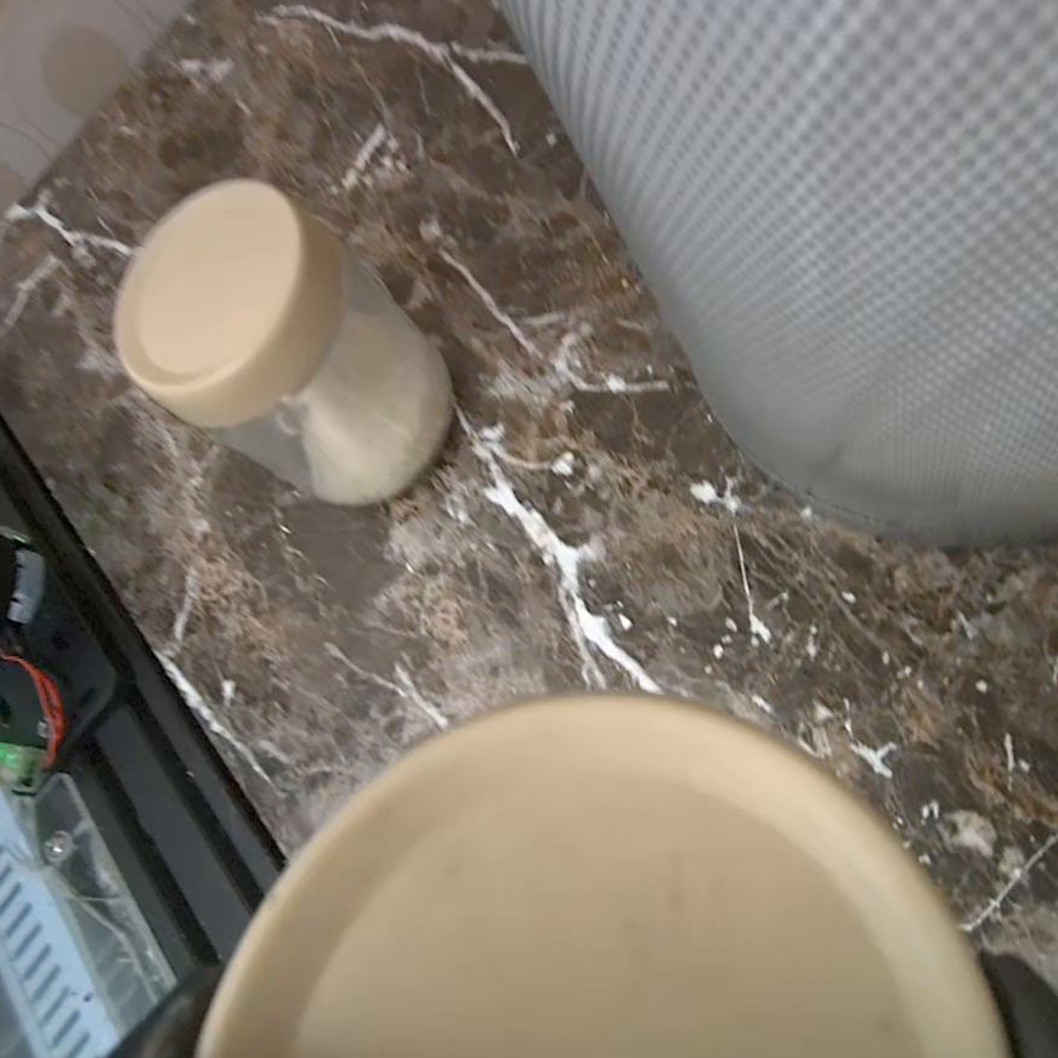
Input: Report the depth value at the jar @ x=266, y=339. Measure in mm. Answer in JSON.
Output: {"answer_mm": 269}
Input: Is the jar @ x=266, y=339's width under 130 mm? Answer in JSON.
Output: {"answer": true}
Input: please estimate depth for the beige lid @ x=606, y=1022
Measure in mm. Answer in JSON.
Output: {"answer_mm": 76}
